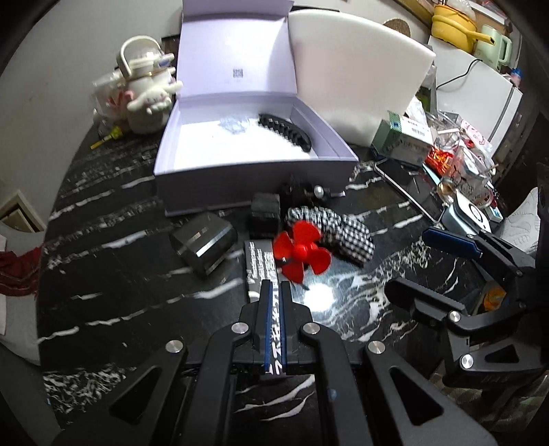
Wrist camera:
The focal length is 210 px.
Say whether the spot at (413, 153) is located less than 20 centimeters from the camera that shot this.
No
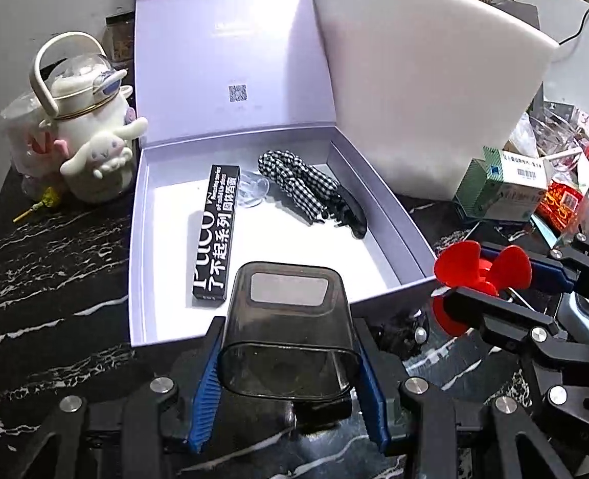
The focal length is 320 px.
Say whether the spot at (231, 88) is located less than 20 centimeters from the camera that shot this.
No
